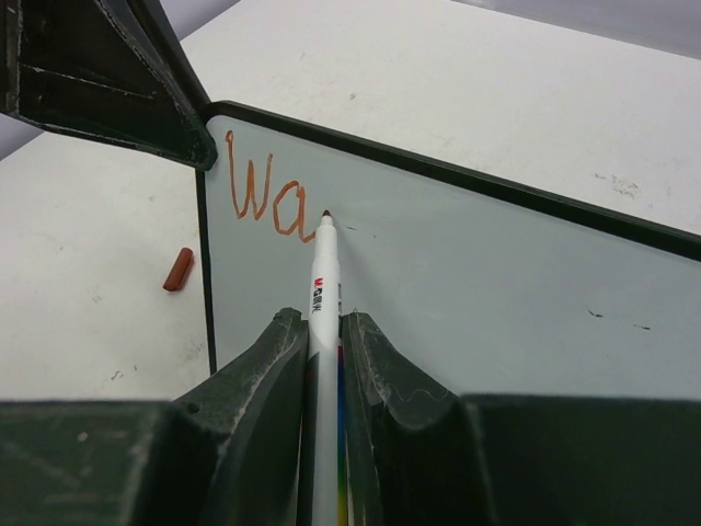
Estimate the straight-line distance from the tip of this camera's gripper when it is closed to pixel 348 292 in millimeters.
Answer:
58

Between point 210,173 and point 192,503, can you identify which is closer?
point 192,503

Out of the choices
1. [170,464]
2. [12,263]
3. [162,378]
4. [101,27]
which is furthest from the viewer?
[12,263]

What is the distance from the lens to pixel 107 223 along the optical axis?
0.468 meters

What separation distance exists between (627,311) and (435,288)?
6.3 centimetres

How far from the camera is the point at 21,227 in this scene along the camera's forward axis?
1.578 ft

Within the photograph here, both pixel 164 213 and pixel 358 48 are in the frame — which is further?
pixel 358 48

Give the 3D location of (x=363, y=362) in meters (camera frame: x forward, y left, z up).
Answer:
(0.097, -0.002, -0.020)

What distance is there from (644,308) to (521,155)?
33.0 centimetres

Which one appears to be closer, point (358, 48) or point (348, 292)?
point (348, 292)

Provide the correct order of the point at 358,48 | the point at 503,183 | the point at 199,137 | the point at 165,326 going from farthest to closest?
the point at 358,48, the point at 165,326, the point at 199,137, the point at 503,183

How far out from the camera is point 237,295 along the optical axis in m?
0.250

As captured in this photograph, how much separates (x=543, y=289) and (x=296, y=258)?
106mm

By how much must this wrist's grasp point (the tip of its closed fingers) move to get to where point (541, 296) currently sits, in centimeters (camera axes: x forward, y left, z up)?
(1.2, -7.2, 0.7)

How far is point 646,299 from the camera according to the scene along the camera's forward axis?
0.144 meters

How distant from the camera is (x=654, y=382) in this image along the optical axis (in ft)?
0.504

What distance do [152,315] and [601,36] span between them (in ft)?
1.831

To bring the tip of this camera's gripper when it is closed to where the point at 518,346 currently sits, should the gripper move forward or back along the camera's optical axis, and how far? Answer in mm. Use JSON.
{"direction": "forward", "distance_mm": 25}

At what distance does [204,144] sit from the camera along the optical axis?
0.209 metres

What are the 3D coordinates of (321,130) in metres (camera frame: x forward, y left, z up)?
(0.178, 0.011, 0.049)

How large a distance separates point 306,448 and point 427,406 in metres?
0.042

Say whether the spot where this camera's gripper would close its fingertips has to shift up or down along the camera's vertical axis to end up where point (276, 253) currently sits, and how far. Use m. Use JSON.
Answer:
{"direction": "up", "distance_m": 0.022}

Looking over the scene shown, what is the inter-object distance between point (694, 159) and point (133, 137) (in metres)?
0.449

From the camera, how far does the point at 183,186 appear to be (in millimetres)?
485

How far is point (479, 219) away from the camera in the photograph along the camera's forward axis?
0.161 m

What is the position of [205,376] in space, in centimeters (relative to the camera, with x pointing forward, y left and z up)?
(35.6, 11.0, -8.6)

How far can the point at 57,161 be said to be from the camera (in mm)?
541
